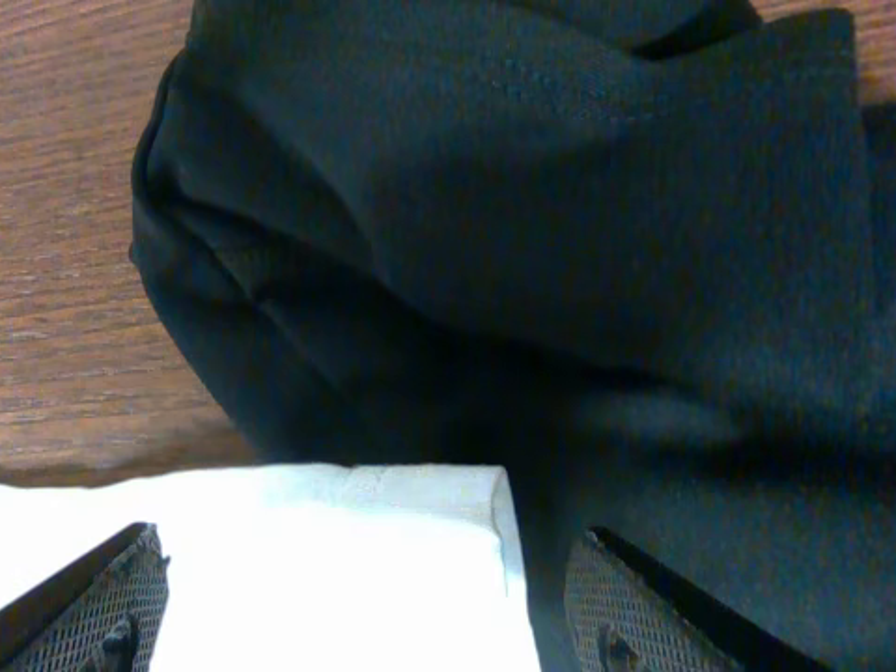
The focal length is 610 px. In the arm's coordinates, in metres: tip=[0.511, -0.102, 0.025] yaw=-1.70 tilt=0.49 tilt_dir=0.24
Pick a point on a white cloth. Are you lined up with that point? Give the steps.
White cloth: at (344, 568)
Going straight down, the gripper lands at: (382, 526)
Error right in the picture ≈ -0.008 m
Error up in the picture ≈ -0.009 m
Picture right, in the arm's axes = (cos(yaw), sin(yaw)) = (cos(-1.70), sin(-1.70)) = (-0.129, -0.992)
Picture up, in the arm's axes = (-sin(yaw), cos(yaw)) = (0.992, -0.129)
Move = error right · picture right + error up · picture up = -0.008 · (-0.129, -0.992) + (-0.009) · (0.992, -0.129) = (-0.008, 0.009) m
Target = tip + move = (0.511, -0.102) + (-0.008, 0.009) = (0.503, -0.093) m
Length of the move = √((-0.008)² + 0.009²) = 0.012 m
Lined up (within 0.02 m)? 0.012 < 0.02, so yes
